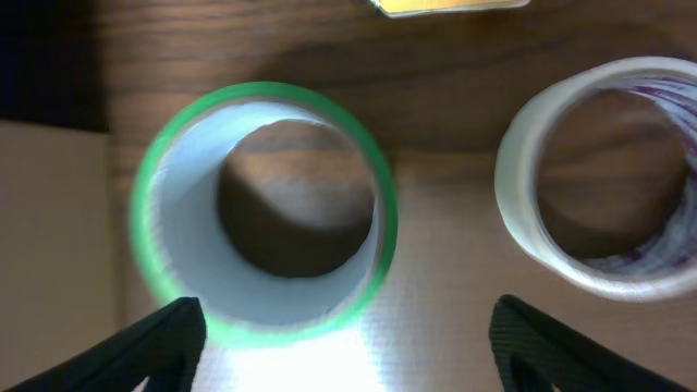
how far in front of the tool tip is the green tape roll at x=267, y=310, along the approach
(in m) roughly 0.031 metres
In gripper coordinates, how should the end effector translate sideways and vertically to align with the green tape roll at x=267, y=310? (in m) left: 0.029 metres, then down: 0.024 metres
